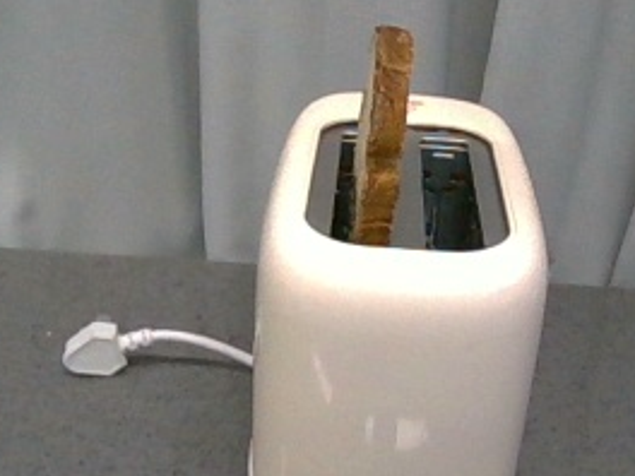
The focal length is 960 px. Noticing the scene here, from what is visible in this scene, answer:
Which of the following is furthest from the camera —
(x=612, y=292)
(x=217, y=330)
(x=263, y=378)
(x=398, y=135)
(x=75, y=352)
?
(x=612, y=292)

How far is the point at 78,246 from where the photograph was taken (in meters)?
0.754

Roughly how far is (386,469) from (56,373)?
25.8cm

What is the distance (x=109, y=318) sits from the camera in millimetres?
658

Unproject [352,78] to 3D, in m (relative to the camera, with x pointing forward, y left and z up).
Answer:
(0.668, -0.024, 0.107)

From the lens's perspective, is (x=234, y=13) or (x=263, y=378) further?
(x=234, y=13)

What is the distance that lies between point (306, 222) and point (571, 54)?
29.9 centimetres

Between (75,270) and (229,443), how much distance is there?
0.236 meters

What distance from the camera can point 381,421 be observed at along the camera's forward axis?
418mm

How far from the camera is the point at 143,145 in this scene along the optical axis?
2.336 ft

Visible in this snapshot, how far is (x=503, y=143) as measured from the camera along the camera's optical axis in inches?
20.19

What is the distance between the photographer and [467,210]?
481 mm

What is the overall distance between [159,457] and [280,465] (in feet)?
0.358

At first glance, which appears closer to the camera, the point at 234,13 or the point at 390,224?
the point at 390,224

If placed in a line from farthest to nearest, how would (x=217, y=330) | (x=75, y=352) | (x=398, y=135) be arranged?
(x=217, y=330), (x=75, y=352), (x=398, y=135)

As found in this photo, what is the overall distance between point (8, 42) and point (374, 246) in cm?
38.5

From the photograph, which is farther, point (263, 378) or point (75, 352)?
point (75, 352)

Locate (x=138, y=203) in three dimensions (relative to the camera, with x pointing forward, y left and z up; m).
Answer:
(0.734, 0.134, 0.025)

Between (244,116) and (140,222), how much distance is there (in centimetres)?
12.2

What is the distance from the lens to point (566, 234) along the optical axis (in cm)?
70.6

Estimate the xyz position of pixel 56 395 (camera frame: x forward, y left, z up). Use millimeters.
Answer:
(579, 158, -96)

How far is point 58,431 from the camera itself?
54.8cm

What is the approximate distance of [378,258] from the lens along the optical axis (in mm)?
400
